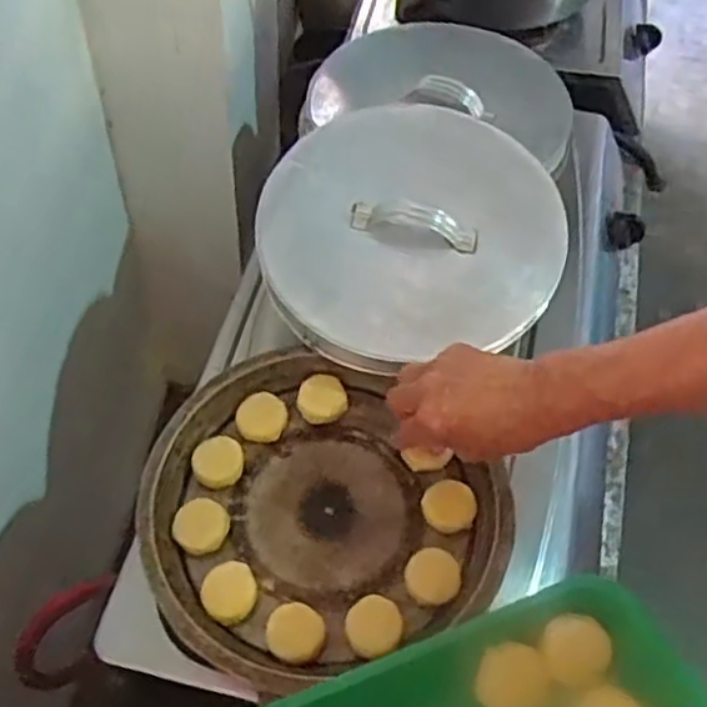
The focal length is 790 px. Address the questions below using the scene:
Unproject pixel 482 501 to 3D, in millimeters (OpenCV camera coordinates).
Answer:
(95, 109, 578)

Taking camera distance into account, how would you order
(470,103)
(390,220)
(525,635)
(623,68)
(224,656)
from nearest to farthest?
(525,635), (224,656), (390,220), (470,103), (623,68)

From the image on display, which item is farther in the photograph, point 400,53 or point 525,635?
point 400,53

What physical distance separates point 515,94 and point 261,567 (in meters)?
0.520

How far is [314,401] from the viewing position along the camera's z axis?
2.058ft

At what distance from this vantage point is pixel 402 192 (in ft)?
2.166

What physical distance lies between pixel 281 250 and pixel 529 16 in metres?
0.519

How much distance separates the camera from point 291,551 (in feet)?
1.886

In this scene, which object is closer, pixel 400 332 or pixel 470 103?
pixel 400 332

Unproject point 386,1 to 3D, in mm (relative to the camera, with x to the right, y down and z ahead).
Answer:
(44, -469, 1053)

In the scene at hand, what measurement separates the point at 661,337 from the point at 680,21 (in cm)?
172.0

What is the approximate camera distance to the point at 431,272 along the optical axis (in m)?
0.639

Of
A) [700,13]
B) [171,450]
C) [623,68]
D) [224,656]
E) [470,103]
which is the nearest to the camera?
[224,656]

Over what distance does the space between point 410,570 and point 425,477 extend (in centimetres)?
7.5

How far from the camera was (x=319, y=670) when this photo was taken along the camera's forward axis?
52.8 cm

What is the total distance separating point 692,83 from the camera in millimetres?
1774

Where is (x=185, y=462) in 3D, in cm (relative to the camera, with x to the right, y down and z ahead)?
(-12.8, 8.3, 59.6)

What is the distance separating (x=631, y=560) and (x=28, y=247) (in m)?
1.049

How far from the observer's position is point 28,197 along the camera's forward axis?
3.490 feet

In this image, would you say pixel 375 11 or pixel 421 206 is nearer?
pixel 421 206

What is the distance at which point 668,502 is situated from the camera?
128.3 centimetres

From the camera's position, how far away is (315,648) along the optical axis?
0.528 metres

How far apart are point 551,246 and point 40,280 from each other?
74.7 centimetres
